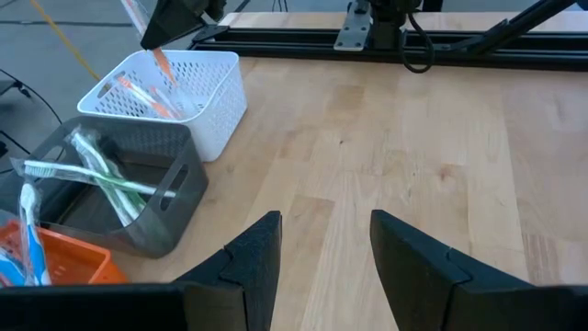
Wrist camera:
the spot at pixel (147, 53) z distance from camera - 46.4 centimeters
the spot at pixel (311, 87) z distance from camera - 48.3 centimeters
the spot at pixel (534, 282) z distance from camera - 26.1 centimeters
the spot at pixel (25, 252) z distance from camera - 28.9 centimeters
